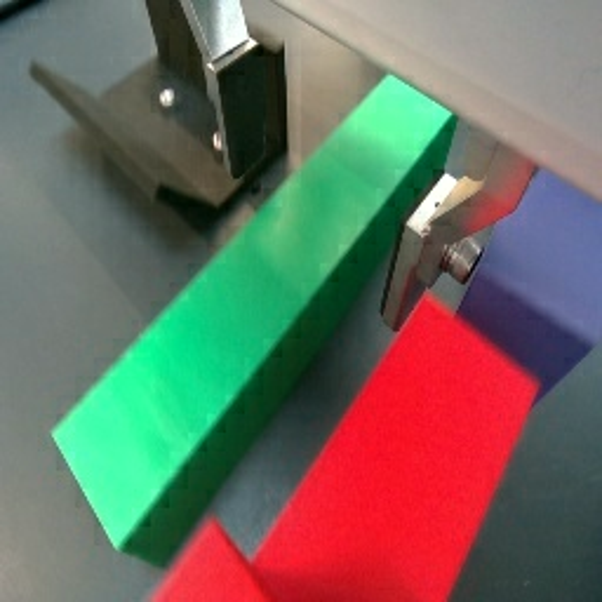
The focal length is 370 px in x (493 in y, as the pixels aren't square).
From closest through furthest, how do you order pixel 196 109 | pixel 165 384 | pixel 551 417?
pixel 165 384 → pixel 551 417 → pixel 196 109

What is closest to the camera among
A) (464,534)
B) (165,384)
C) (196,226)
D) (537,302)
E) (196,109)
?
(464,534)

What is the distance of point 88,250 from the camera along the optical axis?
0.19 meters

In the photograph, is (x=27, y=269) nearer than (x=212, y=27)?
No

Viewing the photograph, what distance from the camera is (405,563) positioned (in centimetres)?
6.7

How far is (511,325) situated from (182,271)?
0.475 feet

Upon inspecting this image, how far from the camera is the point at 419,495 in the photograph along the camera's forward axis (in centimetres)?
7.2

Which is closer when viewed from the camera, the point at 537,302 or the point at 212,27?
the point at 537,302

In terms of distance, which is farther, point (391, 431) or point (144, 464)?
point (144, 464)

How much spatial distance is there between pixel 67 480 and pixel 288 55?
241mm

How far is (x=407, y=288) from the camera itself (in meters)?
0.13

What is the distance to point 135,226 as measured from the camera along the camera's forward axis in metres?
0.20

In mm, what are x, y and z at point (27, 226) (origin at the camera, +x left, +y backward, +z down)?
(149, -202, -31)

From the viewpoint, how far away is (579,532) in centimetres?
13.0

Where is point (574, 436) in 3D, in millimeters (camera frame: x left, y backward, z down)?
(-111, -144, 40)

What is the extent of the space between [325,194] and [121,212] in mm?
122

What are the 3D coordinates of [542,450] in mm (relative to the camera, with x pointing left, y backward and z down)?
(-97, -142, 44)

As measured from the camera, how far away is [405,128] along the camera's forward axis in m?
0.17

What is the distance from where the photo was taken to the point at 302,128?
0.756 feet

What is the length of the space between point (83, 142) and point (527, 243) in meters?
0.25

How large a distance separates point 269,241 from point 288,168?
8.3 cm

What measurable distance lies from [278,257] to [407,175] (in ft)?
0.21

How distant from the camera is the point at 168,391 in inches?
4.66
